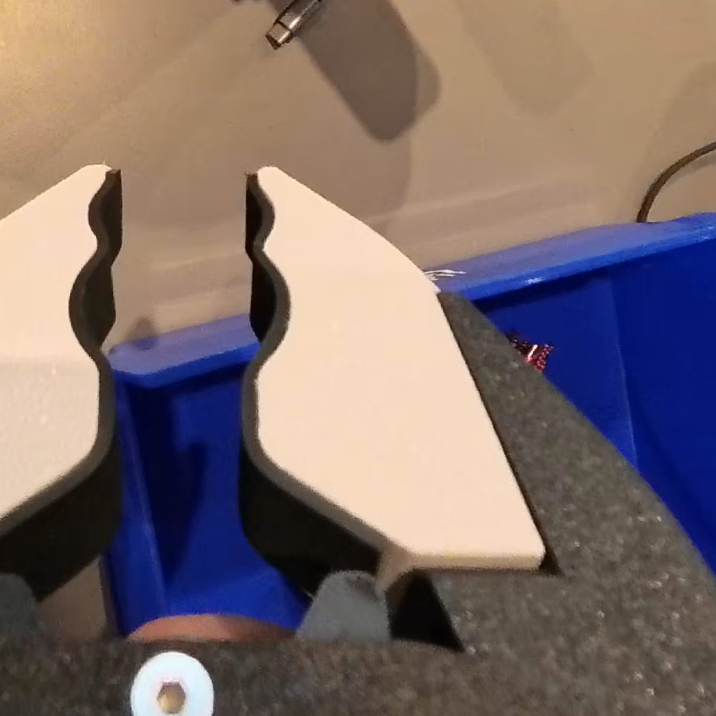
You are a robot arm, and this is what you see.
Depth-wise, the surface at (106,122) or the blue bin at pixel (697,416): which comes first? surface at (106,122)
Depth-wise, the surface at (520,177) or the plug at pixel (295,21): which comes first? plug at pixel (295,21)
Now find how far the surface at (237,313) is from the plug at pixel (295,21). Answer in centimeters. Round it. 13
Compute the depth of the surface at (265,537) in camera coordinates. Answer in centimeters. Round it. 8
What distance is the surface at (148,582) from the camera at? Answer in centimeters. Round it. 25
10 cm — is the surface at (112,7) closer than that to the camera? No
